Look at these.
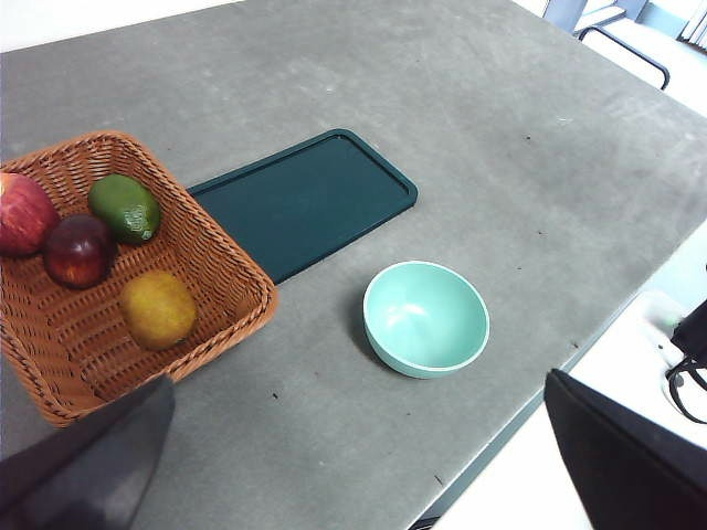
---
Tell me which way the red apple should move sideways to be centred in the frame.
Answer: Right
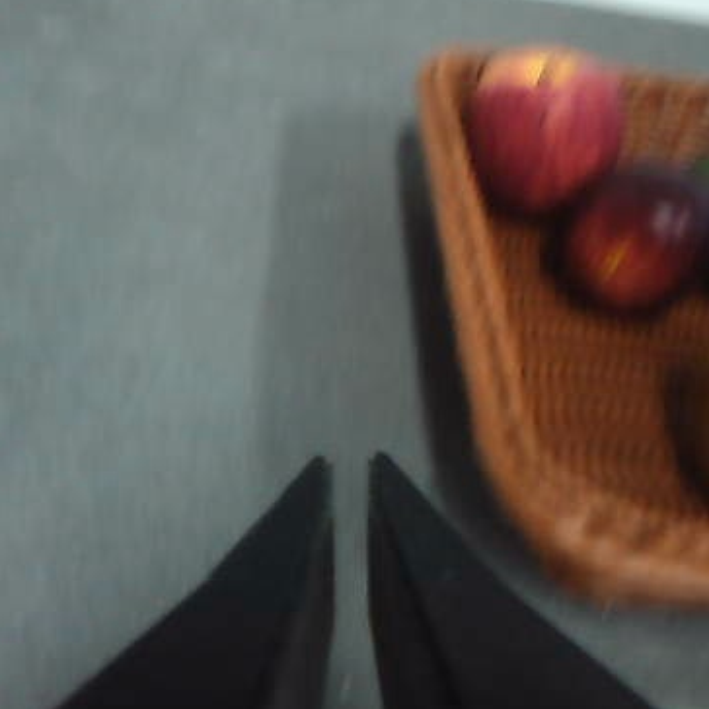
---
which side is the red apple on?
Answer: Right
